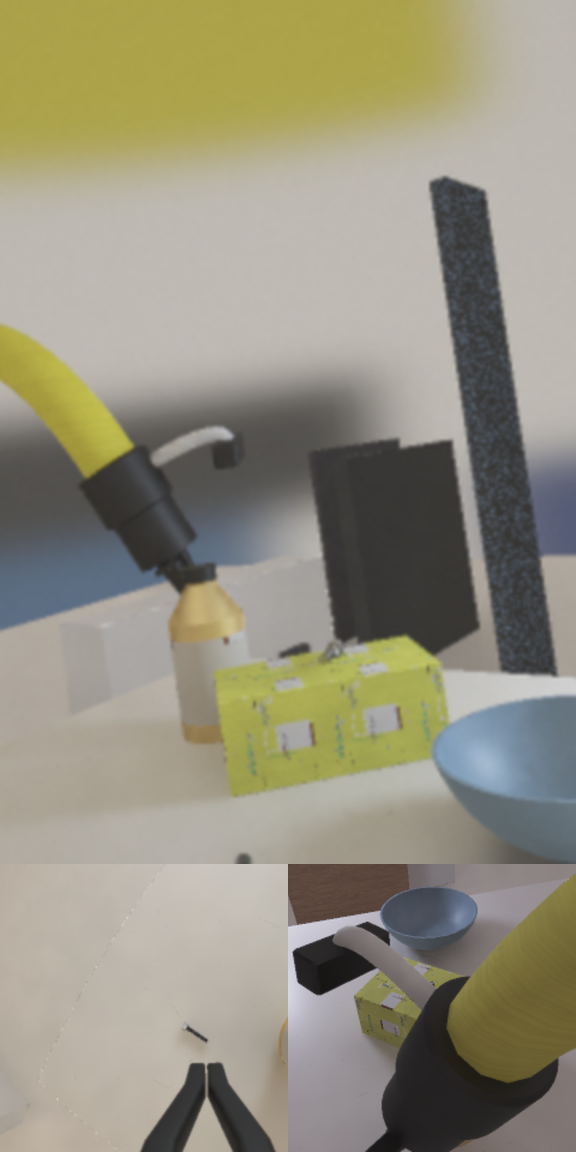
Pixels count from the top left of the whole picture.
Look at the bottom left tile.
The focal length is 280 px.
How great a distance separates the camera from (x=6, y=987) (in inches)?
46.12

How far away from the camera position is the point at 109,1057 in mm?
248

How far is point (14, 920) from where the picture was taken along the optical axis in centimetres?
115.5

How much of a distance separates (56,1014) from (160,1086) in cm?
91.5

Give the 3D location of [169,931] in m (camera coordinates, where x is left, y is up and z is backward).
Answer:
(-0.021, 0.064, -0.227)

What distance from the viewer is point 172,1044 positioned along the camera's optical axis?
22.8 cm

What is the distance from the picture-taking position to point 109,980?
0.246m

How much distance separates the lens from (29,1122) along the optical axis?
115.3 centimetres

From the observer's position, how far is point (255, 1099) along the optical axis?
0.674ft

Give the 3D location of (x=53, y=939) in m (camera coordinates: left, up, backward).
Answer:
(0.373, 0.272, -1.074)

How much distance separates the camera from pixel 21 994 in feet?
3.728

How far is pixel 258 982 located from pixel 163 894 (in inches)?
4.38

